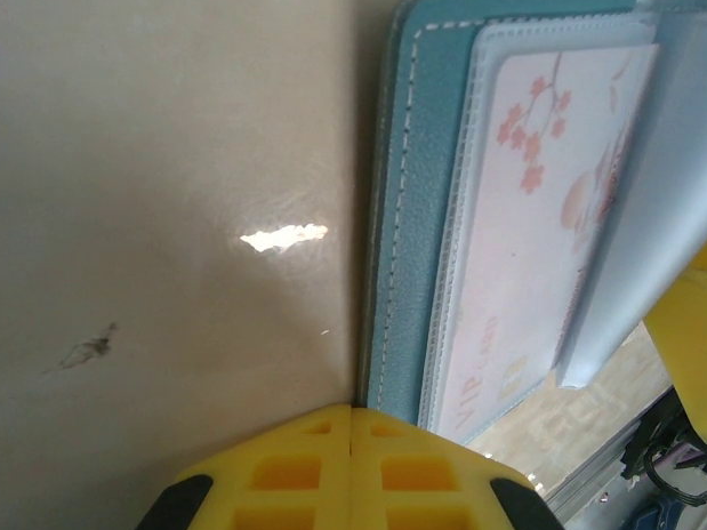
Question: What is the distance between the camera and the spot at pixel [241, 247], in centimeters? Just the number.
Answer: 6.3

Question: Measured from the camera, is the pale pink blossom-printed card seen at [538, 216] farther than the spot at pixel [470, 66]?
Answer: Yes.

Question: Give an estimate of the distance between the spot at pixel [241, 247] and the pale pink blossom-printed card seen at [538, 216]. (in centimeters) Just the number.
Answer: 6.5

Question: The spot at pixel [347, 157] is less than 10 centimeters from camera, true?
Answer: Yes.

